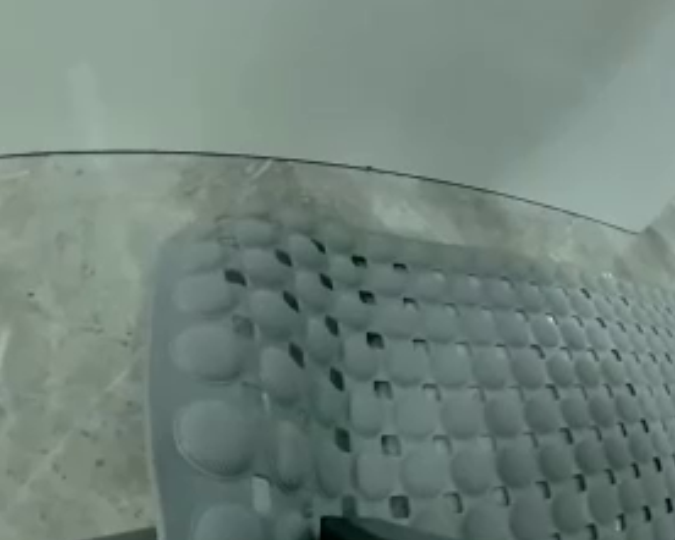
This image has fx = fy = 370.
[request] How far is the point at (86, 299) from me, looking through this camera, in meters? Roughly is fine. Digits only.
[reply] 0.17
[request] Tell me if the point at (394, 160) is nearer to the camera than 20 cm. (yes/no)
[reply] no
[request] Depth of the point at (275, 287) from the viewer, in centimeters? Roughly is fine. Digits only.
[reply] 16
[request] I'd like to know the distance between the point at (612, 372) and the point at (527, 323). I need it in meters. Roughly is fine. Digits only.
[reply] 0.08
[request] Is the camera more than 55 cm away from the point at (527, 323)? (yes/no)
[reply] no
